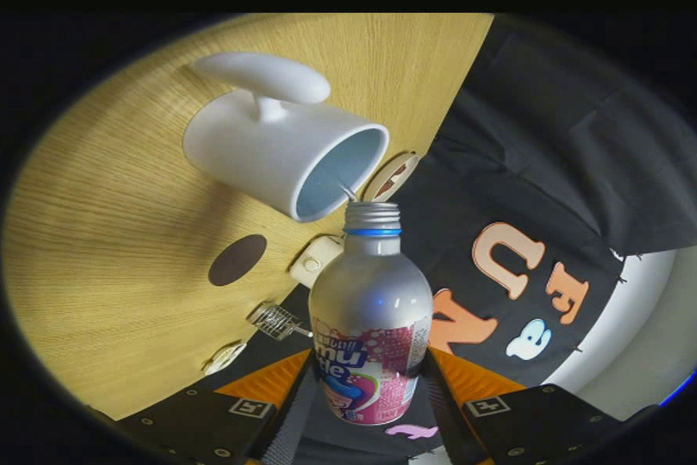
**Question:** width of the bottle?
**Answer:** ~60 mm

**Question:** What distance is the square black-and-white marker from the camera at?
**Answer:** ~68 mm

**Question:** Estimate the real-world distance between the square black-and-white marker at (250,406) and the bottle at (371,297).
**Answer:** ~72 mm

